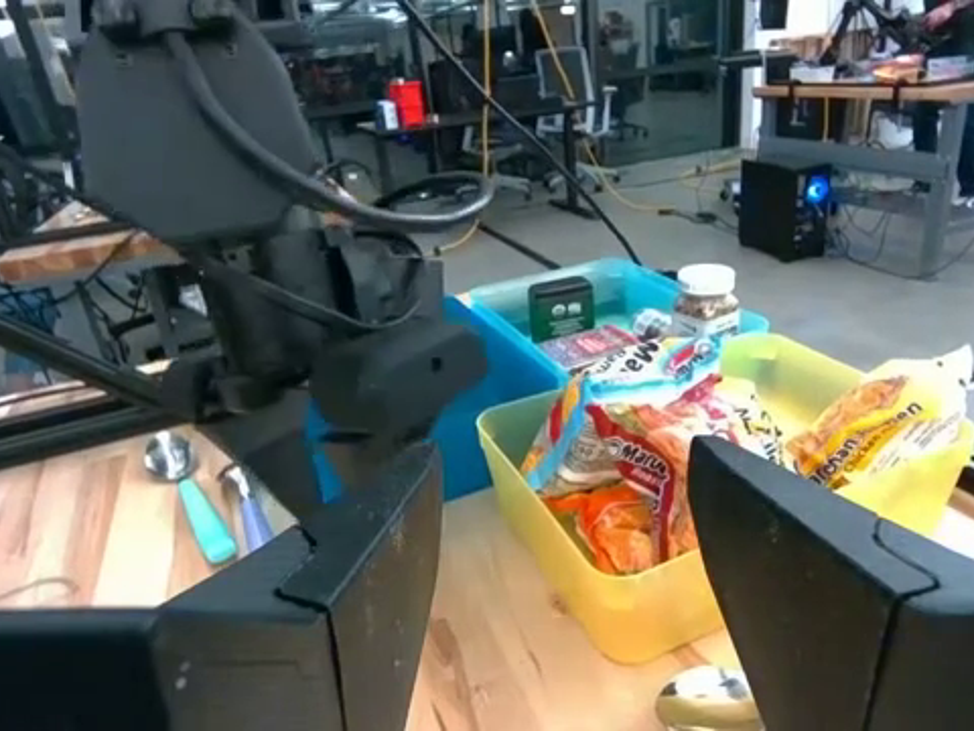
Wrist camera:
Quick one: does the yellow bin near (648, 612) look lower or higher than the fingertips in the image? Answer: lower
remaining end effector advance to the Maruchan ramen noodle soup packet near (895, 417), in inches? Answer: 8.9 inches
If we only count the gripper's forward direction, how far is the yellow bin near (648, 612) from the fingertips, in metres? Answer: 0.157 metres
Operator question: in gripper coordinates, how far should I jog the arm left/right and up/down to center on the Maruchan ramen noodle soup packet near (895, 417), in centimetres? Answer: right 19.4 centimetres, down 9.7 centimetres
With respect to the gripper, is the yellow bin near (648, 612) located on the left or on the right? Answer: right
